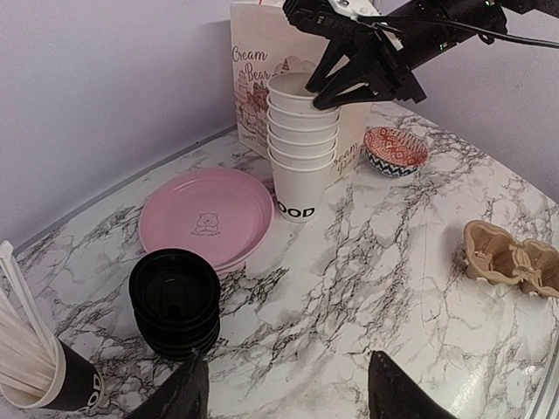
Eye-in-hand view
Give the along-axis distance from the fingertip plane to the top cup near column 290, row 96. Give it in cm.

About 25.2cm, forward only.

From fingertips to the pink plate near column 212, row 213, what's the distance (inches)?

About 14.4in straight-line.

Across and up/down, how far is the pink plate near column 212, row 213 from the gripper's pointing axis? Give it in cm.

Move the gripper 11.1cm left and 9.2cm down.

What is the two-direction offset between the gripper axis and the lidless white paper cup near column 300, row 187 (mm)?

The gripper should go 18mm right and 39mm down.

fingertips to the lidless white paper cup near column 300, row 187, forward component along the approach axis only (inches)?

Roughly 11.9in.

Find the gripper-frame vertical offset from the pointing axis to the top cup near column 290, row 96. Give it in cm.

It's 7.9cm up in the gripper's frame.

